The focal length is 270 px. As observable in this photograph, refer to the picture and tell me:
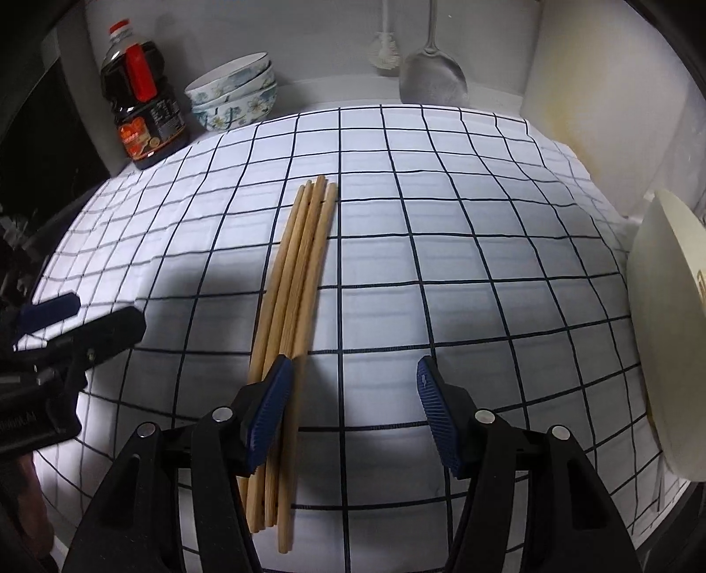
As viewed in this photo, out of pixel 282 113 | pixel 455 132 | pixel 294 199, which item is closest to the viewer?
pixel 294 199

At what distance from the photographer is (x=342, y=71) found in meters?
0.30

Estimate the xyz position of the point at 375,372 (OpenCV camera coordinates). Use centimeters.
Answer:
(1.0, 3.6, 13.0)

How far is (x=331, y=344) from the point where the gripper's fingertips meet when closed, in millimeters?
21

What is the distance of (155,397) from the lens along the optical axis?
4.78 inches

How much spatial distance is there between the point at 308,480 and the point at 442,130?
328 millimetres

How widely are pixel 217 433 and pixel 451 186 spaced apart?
0.747ft

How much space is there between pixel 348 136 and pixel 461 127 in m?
0.13

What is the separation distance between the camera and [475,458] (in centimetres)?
6.1

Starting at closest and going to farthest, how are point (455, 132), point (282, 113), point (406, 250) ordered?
point (406, 250), point (455, 132), point (282, 113)

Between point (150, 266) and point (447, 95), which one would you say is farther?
point (447, 95)

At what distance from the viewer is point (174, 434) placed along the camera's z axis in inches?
2.60

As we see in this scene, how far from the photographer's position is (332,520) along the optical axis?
0.302 feet

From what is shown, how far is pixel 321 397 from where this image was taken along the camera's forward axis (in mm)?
124

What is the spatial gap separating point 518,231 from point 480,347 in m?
0.11

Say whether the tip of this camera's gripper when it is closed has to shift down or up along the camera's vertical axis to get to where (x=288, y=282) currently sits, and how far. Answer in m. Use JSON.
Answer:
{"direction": "up", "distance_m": 0.047}

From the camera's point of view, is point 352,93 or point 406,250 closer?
point 406,250

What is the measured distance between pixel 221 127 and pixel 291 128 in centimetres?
10.3

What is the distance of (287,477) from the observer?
0.10 meters

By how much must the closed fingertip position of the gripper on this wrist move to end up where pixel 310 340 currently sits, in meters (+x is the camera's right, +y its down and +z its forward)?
(-0.024, -0.015, 0.011)

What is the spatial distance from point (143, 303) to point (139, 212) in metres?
0.14

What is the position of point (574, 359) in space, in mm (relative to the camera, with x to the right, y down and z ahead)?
(135, 36, 123)

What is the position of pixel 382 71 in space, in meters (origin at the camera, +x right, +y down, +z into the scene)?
(0.042, -0.343, 0.297)

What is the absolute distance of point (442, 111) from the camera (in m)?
0.25

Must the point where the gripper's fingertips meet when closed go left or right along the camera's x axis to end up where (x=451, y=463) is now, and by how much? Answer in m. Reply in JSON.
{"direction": "right", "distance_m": 0.028}

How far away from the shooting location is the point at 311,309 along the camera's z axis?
5.80 inches

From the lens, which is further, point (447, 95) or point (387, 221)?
point (447, 95)
